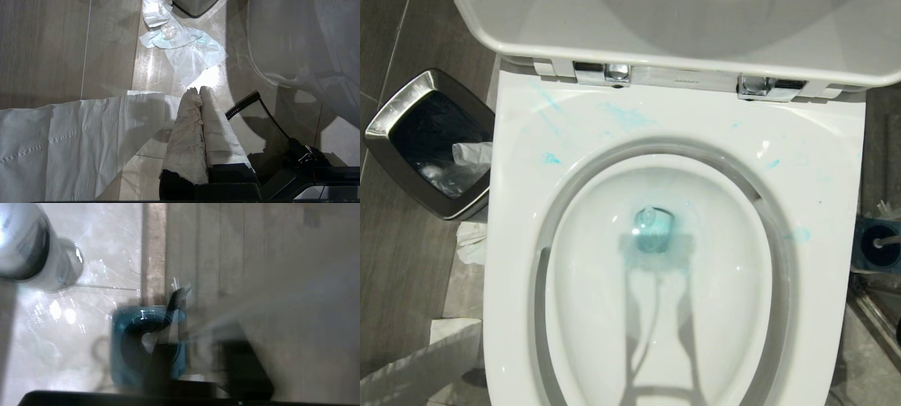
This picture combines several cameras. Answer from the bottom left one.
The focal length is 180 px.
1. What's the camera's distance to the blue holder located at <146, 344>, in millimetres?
251mm
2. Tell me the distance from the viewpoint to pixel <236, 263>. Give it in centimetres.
50.6cm
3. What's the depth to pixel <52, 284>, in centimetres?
29.3cm
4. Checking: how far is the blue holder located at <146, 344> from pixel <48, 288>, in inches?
7.9in
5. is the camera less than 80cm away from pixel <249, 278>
Yes
